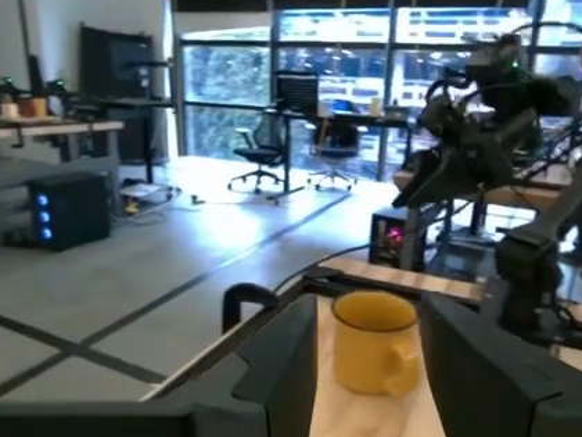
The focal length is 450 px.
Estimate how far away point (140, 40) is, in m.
4.673
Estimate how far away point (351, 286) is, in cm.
83.9
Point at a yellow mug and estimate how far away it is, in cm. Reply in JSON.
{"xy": [374, 332], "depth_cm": 51.9}
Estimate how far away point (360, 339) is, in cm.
52.7
